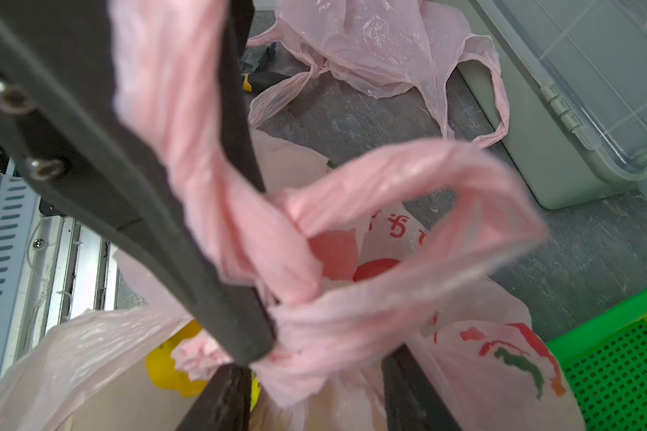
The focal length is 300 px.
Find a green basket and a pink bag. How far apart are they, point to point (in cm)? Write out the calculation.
Green basket: pixel (632, 383), depth ≈ 32.2 cm
Pink bag: pixel (359, 24), depth ≈ 44.9 cm
Offset in the image plane ≈ 50.9 cm
Depth offset = 44.9 − 32.2 = 12.7 cm
Distance = √(offset in the image plane² + depth offset²) = √(50.9² + 12.7²) = 52.5 cm
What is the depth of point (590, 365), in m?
0.324
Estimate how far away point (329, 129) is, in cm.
42.7
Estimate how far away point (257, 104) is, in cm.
39.2
